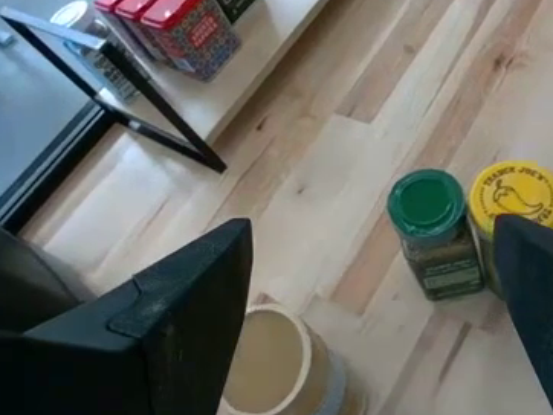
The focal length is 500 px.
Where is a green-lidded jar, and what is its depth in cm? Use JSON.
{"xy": [428, 206], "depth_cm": 27.9}
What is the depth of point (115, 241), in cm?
49.8
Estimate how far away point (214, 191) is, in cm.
48.9
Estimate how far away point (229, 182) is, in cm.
49.1
